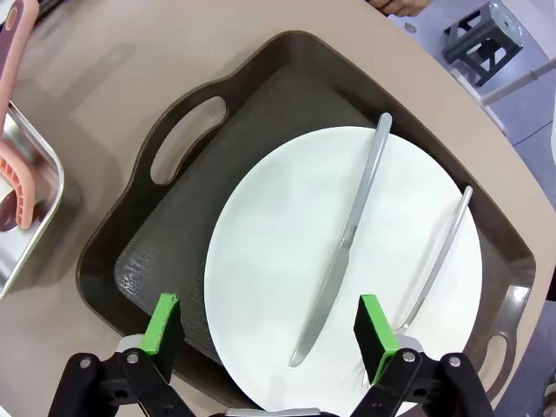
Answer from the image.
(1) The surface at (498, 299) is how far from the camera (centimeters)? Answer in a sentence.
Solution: Looking through the camera, the surface at (498, 299) is about 29.6 centimeters away.
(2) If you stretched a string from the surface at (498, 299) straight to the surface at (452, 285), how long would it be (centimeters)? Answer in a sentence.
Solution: Between the surface at (498, 299) and the surface at (452, 285), the distance is 10.2 centimeters.
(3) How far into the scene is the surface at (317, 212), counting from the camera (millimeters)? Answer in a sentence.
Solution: The range from the camera to the surface at (317, 212) is 246 millimeters.
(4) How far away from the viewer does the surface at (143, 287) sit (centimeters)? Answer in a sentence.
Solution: Looking through the camera, the surface at (143, 287) is about 22.2 centimeters away.
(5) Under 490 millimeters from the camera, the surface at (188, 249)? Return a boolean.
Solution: true
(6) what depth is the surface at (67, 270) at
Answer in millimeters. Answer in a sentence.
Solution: The distance between the lens and the surface at (67, 270) is 209 millimeters.
